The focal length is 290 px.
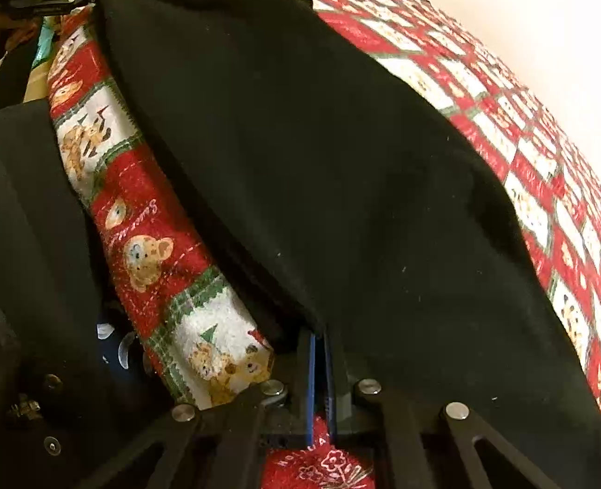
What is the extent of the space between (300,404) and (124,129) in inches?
7.19

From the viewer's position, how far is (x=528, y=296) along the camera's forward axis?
0.479 feet

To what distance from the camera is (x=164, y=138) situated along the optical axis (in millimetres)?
136

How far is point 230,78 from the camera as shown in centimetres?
16.0

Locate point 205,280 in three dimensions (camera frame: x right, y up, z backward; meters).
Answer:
(-0.043, -0.016, -0.124)

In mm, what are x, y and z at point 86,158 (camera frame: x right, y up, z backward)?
(-145, 59, -147)

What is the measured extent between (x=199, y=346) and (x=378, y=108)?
175mm

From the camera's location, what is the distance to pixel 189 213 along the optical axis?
0.131m

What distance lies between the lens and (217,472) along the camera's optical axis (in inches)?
1.71

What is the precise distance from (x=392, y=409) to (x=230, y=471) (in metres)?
0.043

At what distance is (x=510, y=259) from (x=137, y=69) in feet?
0.944

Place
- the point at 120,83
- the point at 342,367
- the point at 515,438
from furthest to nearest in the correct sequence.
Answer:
the point at 120,83
the point at 515,438
the point at 342,367

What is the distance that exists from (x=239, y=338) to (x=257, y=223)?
0.052 meters

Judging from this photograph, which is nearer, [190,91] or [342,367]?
[342,367]

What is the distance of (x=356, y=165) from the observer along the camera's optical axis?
153 mm

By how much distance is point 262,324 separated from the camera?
0.390ft

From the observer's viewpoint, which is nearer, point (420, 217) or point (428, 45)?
point (420, 217)

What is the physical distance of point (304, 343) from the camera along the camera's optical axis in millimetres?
100

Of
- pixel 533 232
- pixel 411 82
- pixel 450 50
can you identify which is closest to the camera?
pixel 533 232

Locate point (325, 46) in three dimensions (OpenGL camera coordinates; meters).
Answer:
(0.017, 0.152, -0.181)

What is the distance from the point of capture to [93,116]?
15.2cm

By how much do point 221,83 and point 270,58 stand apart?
43 mm

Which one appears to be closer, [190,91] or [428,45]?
[190,91]
